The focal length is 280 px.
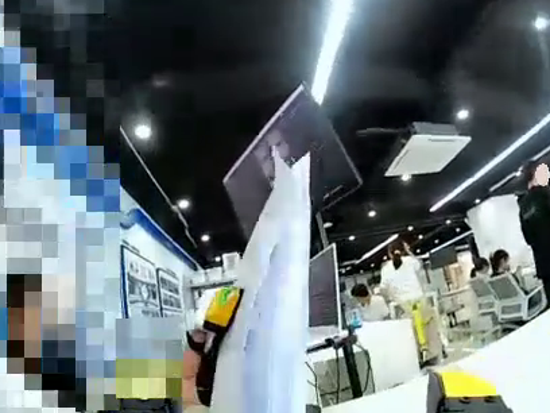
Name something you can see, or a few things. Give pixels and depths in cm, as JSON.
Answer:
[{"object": "hanging monitor", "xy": [322, 155], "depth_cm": 79.0}]

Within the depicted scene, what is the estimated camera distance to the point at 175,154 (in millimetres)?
3151

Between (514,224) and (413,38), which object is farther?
(514,224)

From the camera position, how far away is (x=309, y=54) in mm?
2221

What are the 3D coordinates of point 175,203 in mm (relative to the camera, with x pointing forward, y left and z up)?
(4033, 1468, 80)

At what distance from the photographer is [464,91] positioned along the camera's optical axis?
2510 millimetres

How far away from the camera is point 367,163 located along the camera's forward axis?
3.762 m

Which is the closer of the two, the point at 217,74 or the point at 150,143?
the point at 217,74

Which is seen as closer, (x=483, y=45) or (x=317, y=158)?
(x=317, y=158)

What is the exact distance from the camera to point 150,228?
11.572 ft

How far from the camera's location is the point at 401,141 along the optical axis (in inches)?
119.39

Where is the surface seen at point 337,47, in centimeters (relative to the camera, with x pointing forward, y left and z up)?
(171.5, -39.7, 111.6)

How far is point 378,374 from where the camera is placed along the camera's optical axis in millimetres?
1674

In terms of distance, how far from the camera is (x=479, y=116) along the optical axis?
2859 mm

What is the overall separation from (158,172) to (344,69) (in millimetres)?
2441

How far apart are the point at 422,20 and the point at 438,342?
275.0 centimetres

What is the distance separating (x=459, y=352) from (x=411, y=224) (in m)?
2.972

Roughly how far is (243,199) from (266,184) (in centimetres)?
16.3
